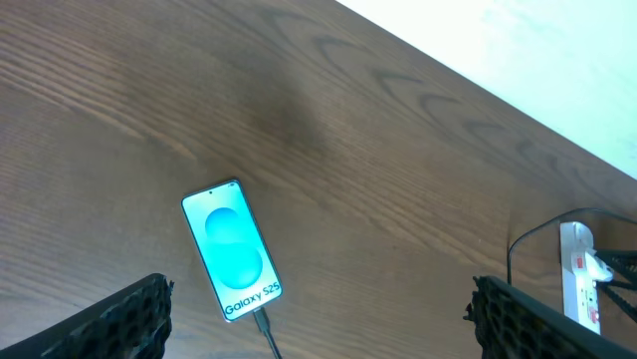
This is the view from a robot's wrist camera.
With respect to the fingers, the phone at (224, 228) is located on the left.
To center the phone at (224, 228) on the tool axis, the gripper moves 109 millimeters to the left and 138 millimeters down.
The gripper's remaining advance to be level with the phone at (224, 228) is 232 millimeters.
